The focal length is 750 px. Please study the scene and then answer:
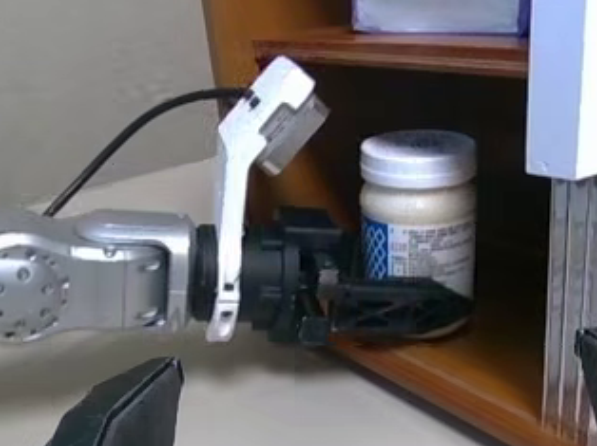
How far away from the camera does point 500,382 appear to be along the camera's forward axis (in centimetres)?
30.5

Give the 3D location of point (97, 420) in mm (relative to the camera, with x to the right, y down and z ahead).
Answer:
(-23, 23, 84)

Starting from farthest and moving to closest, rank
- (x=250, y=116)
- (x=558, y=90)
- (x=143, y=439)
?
(x=250, y=116) > (x=558, y=90) > (x=143, y=439)

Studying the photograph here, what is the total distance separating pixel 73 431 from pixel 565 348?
207mm

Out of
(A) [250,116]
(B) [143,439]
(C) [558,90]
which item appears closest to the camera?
(B) [143,439]

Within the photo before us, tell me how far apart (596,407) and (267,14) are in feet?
1.105

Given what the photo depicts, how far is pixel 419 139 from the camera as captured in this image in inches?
13.99

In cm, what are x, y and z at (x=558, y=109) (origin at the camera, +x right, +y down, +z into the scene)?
(7.7, -3.3, 22.8)

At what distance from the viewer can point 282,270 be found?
32.4 cm

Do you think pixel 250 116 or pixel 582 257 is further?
pixel 250 116

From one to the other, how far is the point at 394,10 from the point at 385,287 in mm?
119

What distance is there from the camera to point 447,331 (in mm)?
350

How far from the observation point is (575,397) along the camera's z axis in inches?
10.03

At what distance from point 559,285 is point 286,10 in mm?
229

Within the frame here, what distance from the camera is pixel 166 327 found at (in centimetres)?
32.5

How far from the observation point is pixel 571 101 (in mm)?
225

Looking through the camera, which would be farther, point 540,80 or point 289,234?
point 289,234

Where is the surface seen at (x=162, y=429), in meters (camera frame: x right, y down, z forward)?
(-0.018, 0.028, 0.098)

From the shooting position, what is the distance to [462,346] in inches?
13.45

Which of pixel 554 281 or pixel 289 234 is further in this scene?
pixel 289 234

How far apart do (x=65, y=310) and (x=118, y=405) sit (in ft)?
0.750

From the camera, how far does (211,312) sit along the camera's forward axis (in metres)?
0.321

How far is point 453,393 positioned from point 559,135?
0.125m
